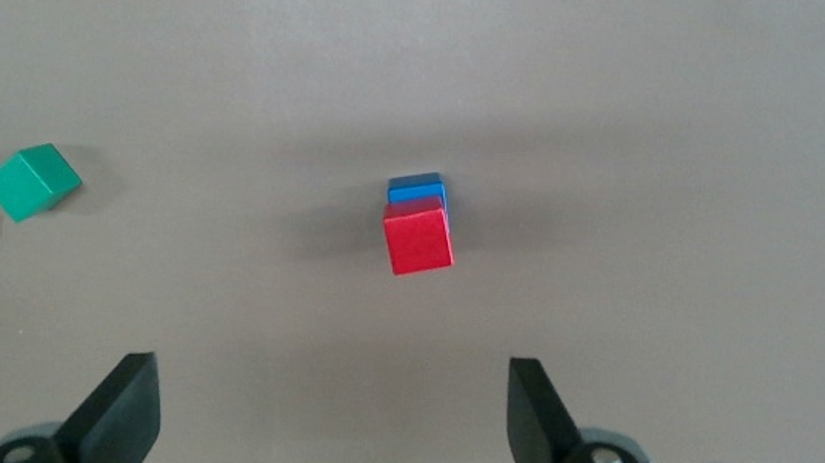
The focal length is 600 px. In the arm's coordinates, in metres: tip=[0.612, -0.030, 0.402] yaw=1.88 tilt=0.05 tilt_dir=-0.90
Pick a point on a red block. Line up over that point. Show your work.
Red block: at (416, 226)
Spot straight below the gripper: (382, 159)
Gap right in the image ~ 0.029 m
Gap up in the image ~ -0.041 m
Image right, in the arm's axes = (cos(yaw), sin(yaw)) = (cos(1.88), sin(1.88)) = (-0.304, 0.953)
Image up, in the arm's axes = (-sin(yaw), cos(yaw)) = (-0.953, -0.304)
Move = gap right * image right + gap up * image up = 0.029 * (-0.304, 0.953) + (-0.041) * (-0.953, -0.304) = (0.030, 0.040) m
Goal = tip + move = (0.612, -0.030) + (0.030, 0.040) = (0.642, 0.010) m
Distance to move = sqrt(0.030**2 + 0.040**2) = 0.050 m
Lined up to begin with (within 0.02 m)? 0.050 >= 0.02, so no
